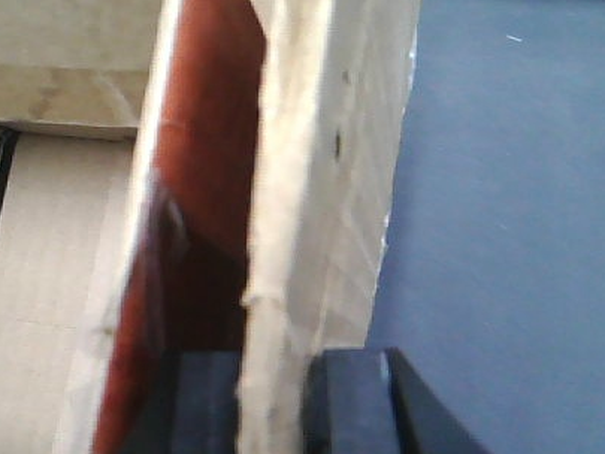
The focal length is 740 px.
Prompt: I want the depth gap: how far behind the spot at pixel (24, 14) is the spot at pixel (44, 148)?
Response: 11 centimeters.

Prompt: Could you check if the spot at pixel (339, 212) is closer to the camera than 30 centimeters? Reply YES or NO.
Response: YES.

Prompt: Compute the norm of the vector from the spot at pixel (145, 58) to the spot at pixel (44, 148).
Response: 11 centimeters.

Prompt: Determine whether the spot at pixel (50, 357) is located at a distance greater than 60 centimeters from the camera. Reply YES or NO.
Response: NO.

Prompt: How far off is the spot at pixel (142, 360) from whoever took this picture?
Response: 12 centimeters.

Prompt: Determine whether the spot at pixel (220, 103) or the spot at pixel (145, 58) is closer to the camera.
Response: The spot at pixel (220, 103).

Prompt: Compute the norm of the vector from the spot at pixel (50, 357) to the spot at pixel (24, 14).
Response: 14 centimeters.

